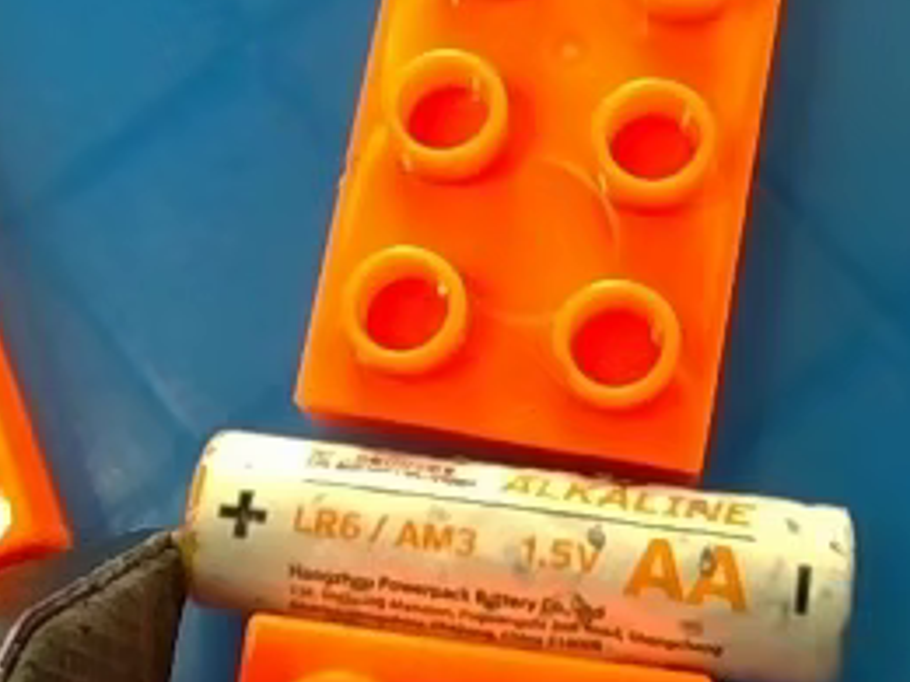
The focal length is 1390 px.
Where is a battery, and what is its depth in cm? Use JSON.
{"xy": [537, 557], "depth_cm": 9.9}
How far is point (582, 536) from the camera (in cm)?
9.9
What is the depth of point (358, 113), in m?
0.110
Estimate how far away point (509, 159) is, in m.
0.108
